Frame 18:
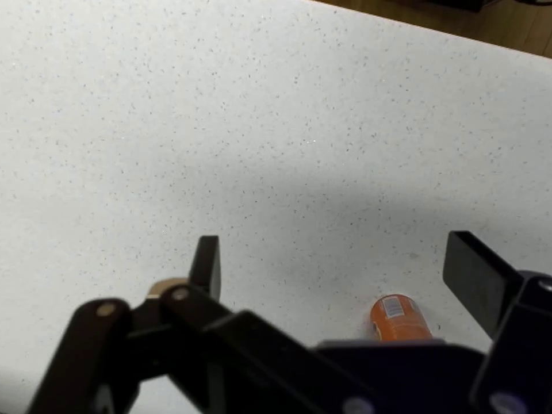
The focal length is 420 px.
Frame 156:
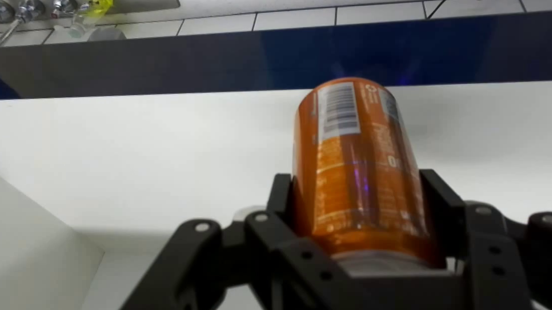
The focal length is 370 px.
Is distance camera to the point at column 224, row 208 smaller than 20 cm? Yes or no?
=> no
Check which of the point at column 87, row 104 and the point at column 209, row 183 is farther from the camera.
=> the point at column 209, row 183
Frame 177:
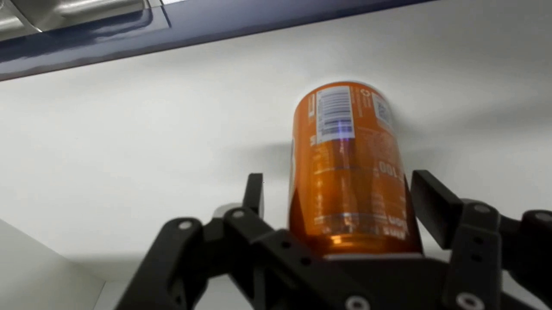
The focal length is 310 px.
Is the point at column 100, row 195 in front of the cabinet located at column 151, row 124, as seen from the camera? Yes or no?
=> no
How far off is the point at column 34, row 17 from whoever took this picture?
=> approx. 92.6 cm
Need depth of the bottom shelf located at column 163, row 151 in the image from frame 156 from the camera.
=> approx. 32.8 cm
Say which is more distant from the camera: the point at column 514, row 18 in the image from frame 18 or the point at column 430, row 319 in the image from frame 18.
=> the point at column 514, row 18 in the image from frame 18
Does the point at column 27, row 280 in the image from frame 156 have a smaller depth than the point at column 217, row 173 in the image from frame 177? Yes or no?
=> no
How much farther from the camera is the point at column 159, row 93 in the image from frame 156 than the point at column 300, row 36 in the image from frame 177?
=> 11.5 cm
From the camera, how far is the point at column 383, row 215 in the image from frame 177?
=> approx. 12.5 cm
